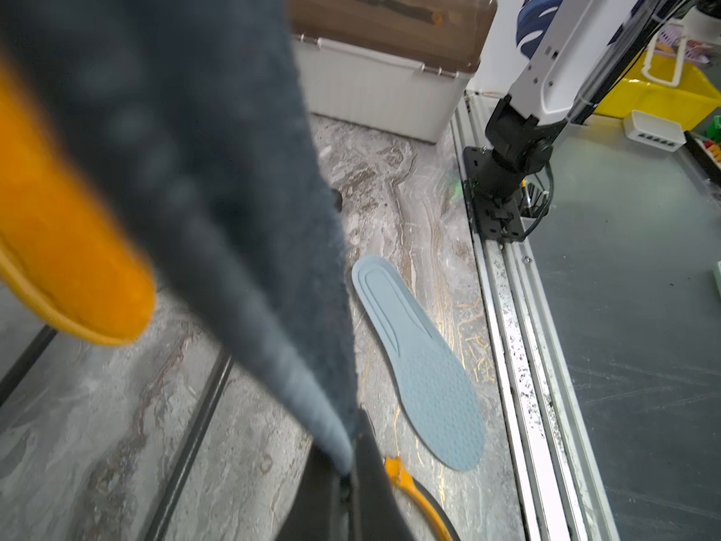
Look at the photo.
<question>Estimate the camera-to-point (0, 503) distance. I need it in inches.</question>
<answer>Approx. 9.7 in</answer>
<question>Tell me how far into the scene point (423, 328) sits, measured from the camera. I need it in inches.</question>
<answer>Approx. 15.0 in</answer>
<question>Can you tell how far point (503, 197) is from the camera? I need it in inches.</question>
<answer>Approx. 19.4 in</answer>
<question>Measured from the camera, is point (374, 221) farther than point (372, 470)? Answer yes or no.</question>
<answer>Yes</answer>
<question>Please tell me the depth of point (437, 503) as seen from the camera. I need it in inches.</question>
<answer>Approx. 11.3 in</answer>
